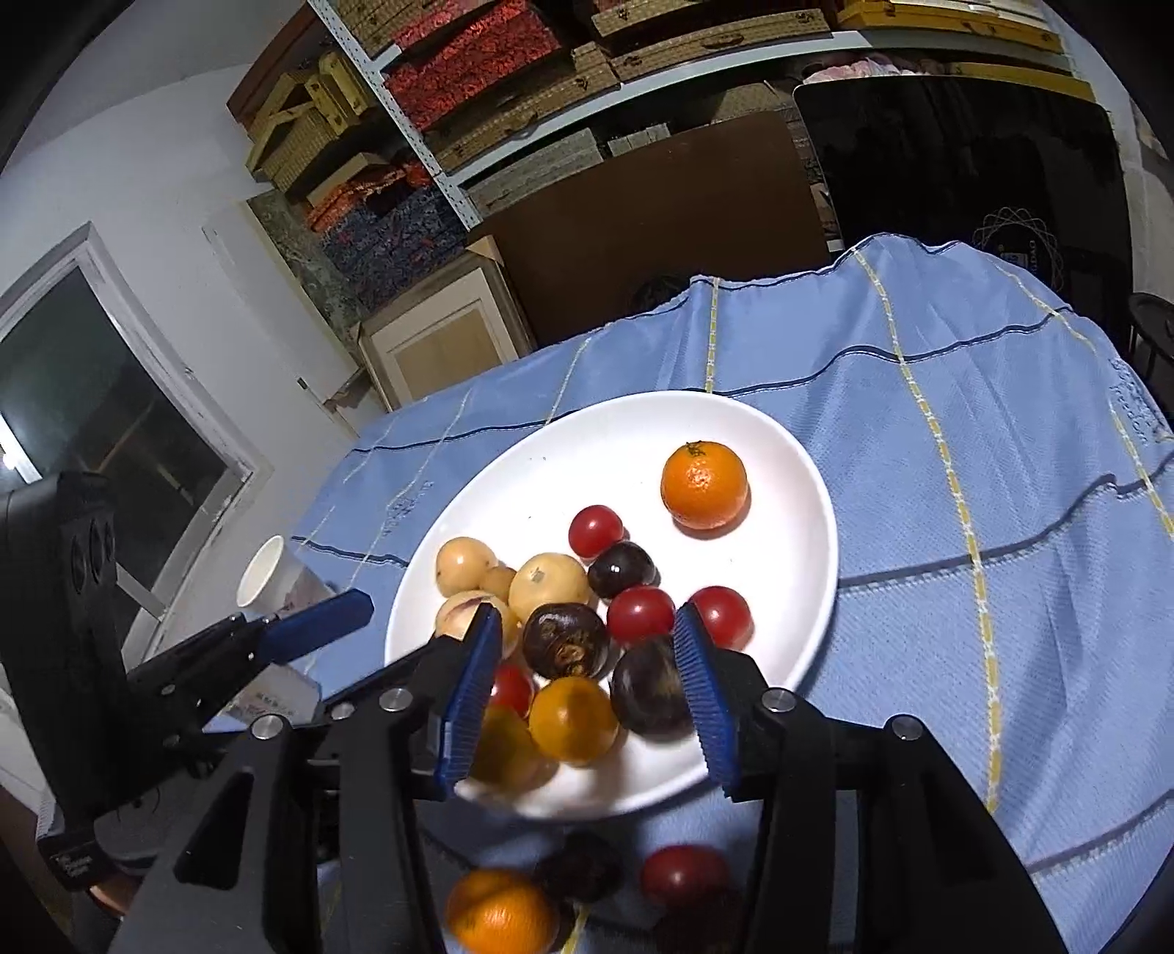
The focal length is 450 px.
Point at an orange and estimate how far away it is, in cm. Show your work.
Pixel: (704, 483)
Edge pixels: (705, 441), (705, 533)
Apparent size = 533 - 441 = 92 px
True size ~ 4.6 cm
Depth = focal length * true size / apparent size = 450 * 4.6 / 92 = 22.5 cm
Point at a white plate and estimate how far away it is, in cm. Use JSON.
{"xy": [622, 419], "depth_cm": 30.1}
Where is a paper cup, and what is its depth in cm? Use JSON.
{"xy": [268, 579], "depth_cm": 29.1}
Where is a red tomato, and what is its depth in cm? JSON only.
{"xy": [682, 873], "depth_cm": 11.3}
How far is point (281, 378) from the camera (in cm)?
118.9
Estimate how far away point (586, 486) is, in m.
0.303
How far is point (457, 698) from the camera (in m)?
0.080
